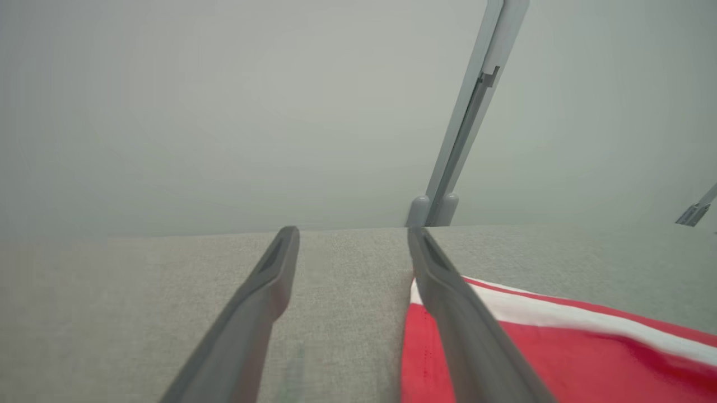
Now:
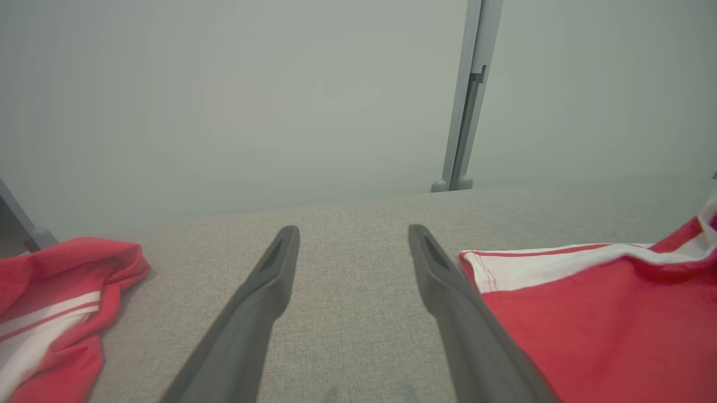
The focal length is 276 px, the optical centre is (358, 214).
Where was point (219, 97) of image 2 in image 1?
[131, 49]
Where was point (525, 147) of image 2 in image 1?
[520, 169]
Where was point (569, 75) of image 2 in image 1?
[583, 94]
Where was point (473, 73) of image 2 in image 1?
[483, 73]
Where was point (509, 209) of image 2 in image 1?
[545, 280]
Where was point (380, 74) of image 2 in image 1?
[371, 54]
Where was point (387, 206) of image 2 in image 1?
[372, 257]
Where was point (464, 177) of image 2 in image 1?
[449, 194]
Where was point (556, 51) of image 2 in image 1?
[576, 64]
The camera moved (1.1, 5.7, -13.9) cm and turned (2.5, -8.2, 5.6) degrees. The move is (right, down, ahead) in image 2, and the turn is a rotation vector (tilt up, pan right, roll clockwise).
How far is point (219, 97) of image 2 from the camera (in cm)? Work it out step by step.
In image 1: (131, 49)
Lens distortion: too large to triangulate
Depth ≈ 51.8 cm
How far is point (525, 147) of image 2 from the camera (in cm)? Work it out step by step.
In image 1: (520, 169)
Lens distortion: small
With the camera's turn undone = (520, 169) rotated by (-2.5, 8.2, -5.6) degrees = (571, 158)
Shift in x = 571 − 525 = 46 px
Pixels from centre = 571 − 358 = 213 px
Depth = (focal length × move right − pixels from centre × move ahead) ÷ shift = (276 × 1.1 − 213 × (-13.9)) ÷ 46 = (303.6 − (-2960.7)) ÷ 46 = 3264.3 ÷ 46 = 71.0 cm
